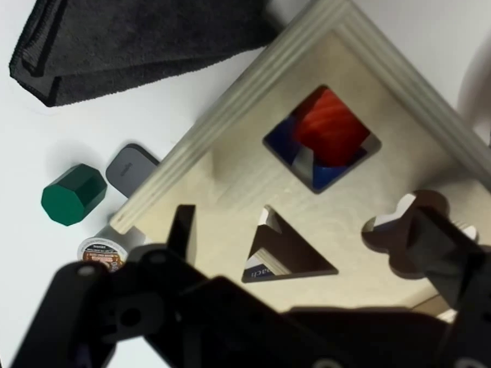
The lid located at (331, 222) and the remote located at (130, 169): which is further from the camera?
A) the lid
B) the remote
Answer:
B)
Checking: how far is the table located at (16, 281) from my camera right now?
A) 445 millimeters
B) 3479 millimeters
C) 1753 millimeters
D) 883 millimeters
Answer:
A)
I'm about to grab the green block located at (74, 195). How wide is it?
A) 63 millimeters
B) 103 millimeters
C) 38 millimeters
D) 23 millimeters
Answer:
C)
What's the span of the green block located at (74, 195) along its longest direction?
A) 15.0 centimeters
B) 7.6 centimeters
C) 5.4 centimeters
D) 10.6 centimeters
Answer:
C)
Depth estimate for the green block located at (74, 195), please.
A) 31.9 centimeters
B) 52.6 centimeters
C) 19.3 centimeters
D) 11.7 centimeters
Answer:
A)
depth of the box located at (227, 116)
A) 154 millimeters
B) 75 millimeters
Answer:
A)
